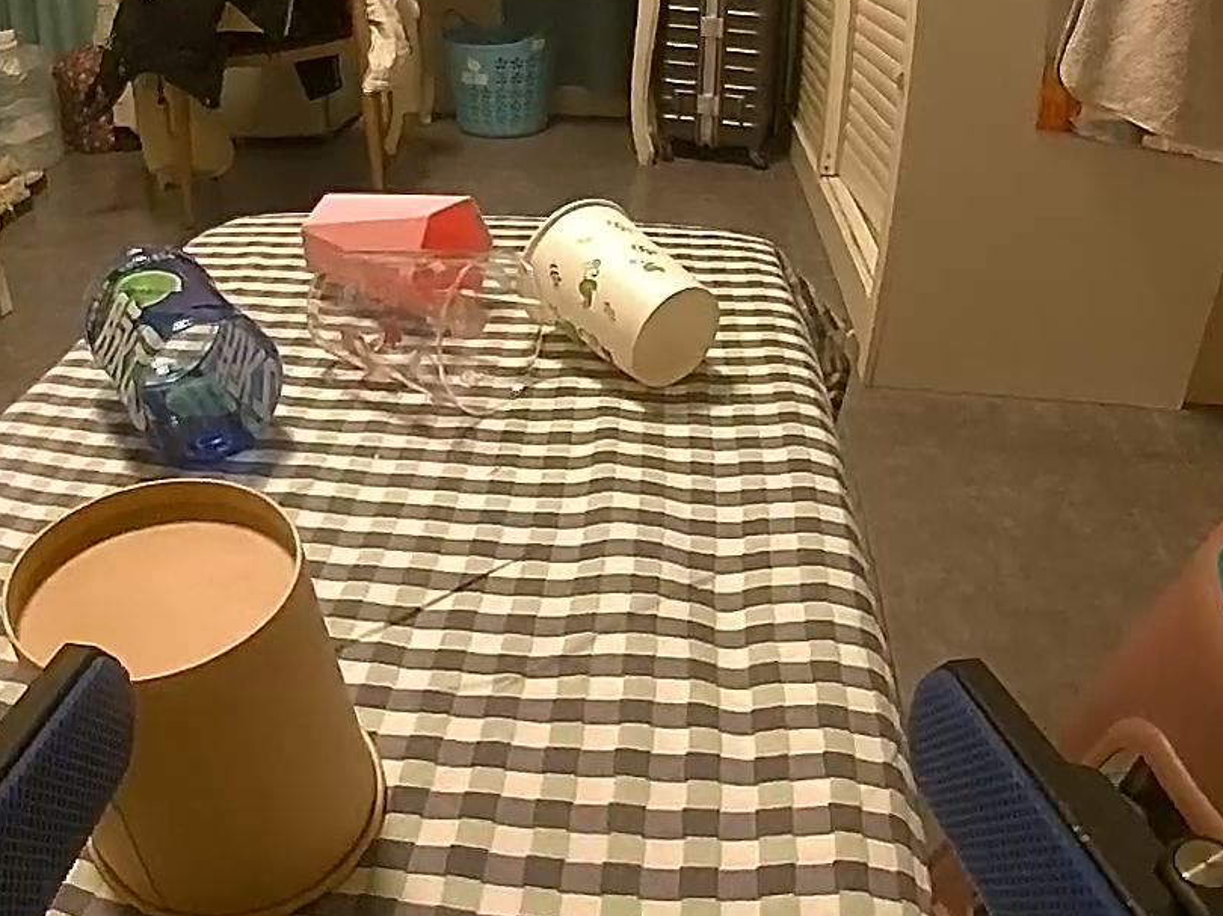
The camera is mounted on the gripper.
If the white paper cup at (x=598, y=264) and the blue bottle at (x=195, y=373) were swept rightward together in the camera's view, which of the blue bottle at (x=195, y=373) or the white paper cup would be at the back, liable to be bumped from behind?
the blue bottle
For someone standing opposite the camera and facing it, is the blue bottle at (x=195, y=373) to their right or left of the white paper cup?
right
